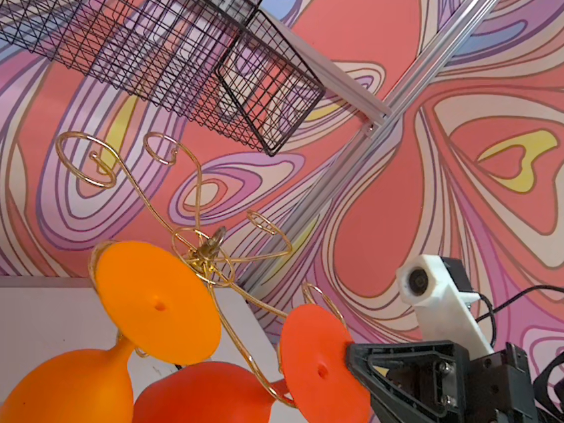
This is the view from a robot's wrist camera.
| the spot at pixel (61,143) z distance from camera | 55 centimeters |
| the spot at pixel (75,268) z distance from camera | 69 centimeters |
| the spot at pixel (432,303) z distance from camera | 35 centimeters |
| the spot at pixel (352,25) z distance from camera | 72 centimeters |
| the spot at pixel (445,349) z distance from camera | 31 centimeters |
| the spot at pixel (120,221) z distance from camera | 69 centimeters |
